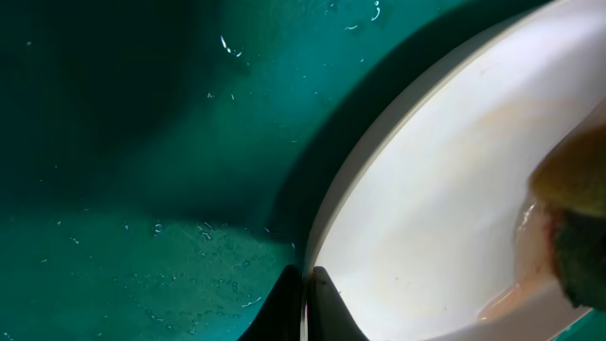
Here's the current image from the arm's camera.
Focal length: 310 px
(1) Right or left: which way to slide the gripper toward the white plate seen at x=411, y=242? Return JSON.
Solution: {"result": "right"}
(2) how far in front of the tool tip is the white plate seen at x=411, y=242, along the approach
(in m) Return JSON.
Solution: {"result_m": 0.026}
